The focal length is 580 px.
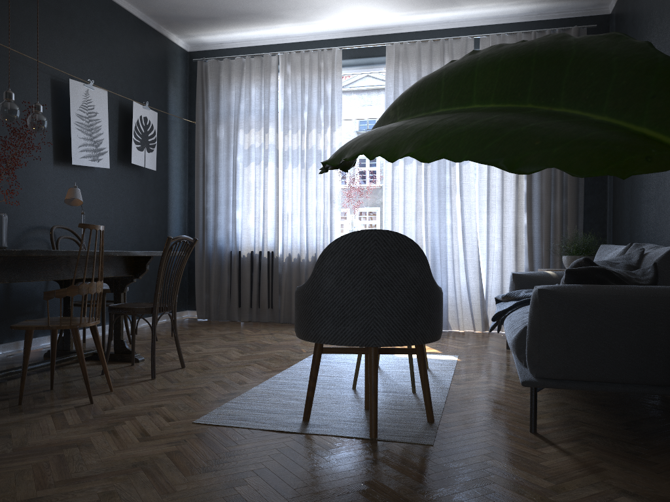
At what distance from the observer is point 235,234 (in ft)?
20.0

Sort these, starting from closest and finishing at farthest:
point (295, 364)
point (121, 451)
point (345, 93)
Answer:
point (121, 451), point (295, 364), point (345, 93)

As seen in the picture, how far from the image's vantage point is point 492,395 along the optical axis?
295cm

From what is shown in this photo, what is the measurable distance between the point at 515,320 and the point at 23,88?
3.71 metres

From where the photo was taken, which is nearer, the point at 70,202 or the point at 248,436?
the point at 248,436

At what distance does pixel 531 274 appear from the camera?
426cm

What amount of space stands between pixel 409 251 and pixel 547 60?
197 centimetres

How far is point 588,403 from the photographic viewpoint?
2807 mm

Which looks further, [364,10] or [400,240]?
[364,10]

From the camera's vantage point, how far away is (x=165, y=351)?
13.8 feet

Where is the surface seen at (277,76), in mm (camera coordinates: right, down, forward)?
(-586, -1888, 5942)

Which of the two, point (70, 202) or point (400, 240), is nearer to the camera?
point (400, 240)

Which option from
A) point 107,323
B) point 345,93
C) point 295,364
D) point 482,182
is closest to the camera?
point 295,364

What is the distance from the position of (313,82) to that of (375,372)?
14.0ft

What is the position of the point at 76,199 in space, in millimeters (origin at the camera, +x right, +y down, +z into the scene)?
(-1766, -418, 3959)

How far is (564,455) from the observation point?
2.07m

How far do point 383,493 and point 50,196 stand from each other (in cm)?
375

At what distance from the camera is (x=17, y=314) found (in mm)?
4126

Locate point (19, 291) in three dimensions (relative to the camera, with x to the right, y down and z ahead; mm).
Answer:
(-2251, 221, 4146)

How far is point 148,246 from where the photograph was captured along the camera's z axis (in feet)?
18.8

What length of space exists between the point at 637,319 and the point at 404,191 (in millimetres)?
3623

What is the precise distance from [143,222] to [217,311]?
123cm

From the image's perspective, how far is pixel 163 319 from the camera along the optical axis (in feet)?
19.5
